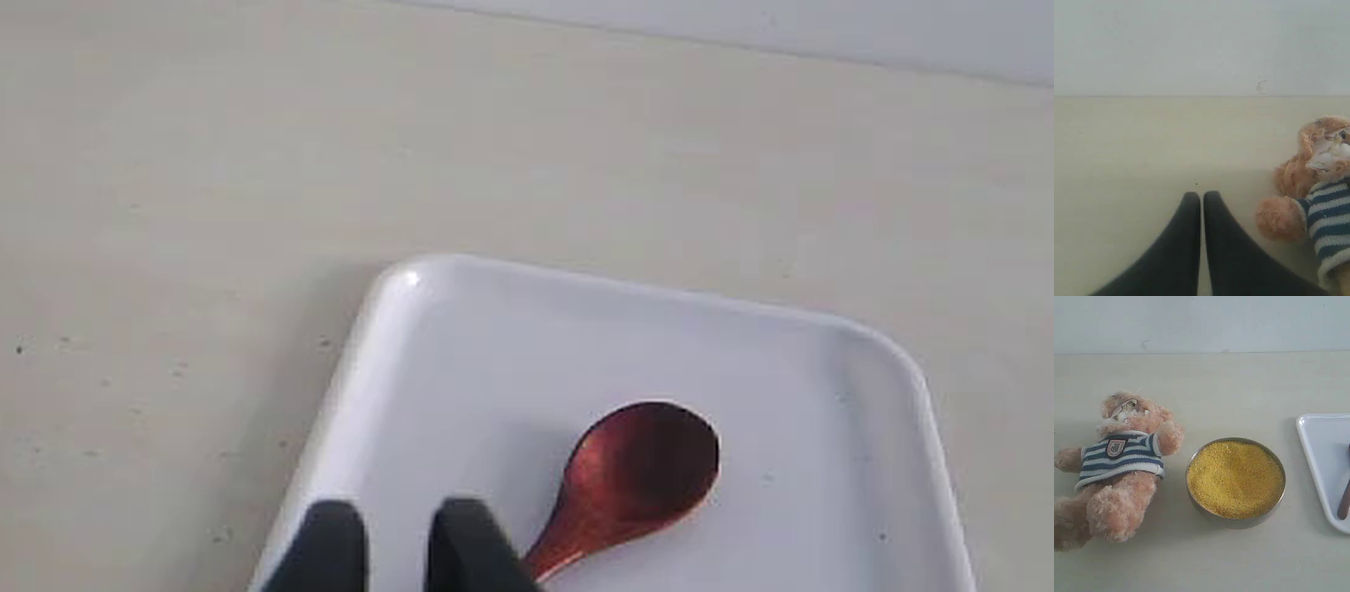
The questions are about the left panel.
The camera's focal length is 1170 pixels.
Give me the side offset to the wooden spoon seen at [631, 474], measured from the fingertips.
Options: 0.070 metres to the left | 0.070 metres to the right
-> 0.070 metres to the right
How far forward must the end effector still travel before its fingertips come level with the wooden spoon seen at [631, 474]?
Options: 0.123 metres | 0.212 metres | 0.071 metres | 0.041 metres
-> 0.212 metres
